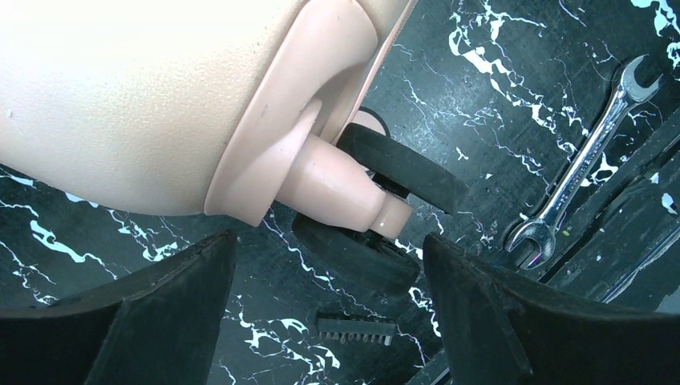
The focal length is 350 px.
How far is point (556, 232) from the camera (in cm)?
34.6
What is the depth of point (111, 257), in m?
0.302
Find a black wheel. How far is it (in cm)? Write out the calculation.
Location: (360, 257)
Opposite edges: (293, 228), (416, 279)
Size in the image = sqrt((416 - 293)**2 + (279 - 228)**2) = 133 px
Real size ~ 4.7 cm
Depth = focal length * real size / size in the image = 350 * 4.7 / 133 = 12.4 cm
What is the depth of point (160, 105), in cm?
8.2
